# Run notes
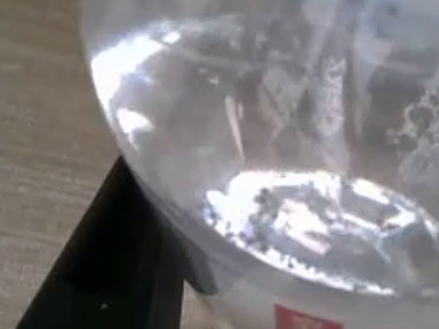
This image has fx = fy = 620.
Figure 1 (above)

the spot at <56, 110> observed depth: 212 millimeters
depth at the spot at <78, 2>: 230 millimeters
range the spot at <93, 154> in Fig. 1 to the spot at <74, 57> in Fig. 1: 38 millimeters
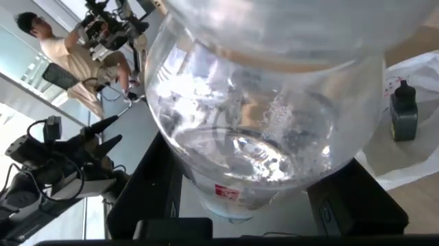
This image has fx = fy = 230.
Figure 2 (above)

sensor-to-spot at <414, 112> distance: 405 millimeters
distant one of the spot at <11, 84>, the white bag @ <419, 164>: the spot at <11, 84>
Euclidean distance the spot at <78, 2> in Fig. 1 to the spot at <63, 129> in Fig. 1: 51 millimeters
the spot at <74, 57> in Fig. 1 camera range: 221 millimeters
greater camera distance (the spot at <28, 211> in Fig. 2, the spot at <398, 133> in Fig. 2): the spot at <28, 211> in Fig. 2
